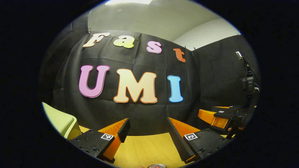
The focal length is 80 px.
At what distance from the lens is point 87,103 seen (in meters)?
0.394

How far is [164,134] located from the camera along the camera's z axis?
484 millimetres

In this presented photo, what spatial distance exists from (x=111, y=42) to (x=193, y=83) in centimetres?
106.7

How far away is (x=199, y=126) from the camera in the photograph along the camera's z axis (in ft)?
1.900

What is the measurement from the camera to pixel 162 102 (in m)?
0.583

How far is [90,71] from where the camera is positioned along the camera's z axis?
0.449m

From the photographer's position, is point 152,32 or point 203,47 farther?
point 152,32

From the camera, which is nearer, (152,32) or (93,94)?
(93,94)

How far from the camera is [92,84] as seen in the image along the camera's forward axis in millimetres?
437

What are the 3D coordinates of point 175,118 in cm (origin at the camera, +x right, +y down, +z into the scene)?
(24.0, 35.2, 57.3)

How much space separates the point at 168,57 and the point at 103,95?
75.8 centimetres

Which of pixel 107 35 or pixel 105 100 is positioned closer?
pixel 105 100

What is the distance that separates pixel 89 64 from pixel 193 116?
1174mm

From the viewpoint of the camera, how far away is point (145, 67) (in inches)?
24.69

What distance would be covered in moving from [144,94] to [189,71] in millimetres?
649

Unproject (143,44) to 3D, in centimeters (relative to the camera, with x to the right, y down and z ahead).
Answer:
(-6.3, -50.2, 70.3)

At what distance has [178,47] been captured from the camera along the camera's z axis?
0.896 meters
